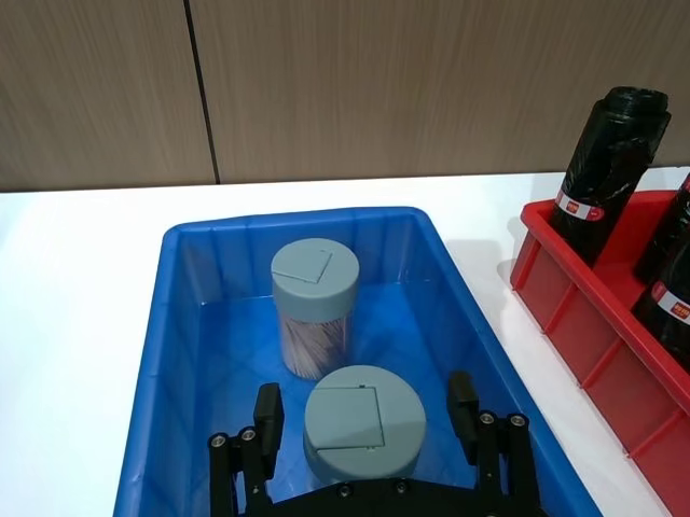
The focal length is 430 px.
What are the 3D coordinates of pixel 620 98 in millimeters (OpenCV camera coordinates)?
(154, -87, 237)

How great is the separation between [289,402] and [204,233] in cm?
11.5

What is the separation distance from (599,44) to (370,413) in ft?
1.433

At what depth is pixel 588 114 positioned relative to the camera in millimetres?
464

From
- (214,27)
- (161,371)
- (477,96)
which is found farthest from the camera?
(477,96)

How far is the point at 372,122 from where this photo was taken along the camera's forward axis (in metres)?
0.426

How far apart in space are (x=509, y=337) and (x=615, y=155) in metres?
0.143

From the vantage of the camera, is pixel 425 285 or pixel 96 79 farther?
pixel 96 79

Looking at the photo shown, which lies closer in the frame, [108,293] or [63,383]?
[63,383]

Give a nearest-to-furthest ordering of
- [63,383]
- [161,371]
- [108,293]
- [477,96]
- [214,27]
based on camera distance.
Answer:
[161,371] → [63,383] → [108,293] → [214,27] → [477,96]

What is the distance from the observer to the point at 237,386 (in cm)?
25.8

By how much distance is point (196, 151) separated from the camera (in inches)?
16.27

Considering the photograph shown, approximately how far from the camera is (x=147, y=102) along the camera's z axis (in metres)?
0.376

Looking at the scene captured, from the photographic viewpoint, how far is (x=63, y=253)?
34.4cm

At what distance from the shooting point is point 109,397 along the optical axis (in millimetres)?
258

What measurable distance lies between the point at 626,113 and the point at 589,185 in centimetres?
4.5

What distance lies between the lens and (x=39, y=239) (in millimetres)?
354

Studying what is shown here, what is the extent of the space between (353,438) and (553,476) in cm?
8.0

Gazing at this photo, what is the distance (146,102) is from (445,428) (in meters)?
0.358

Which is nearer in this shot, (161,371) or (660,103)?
(161,371)

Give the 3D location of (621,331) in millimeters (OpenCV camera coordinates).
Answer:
(152, 44, 233)

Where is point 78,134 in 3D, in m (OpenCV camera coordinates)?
(-0.244, -0.107, 0.382)

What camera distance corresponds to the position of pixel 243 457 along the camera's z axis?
15.4 cm
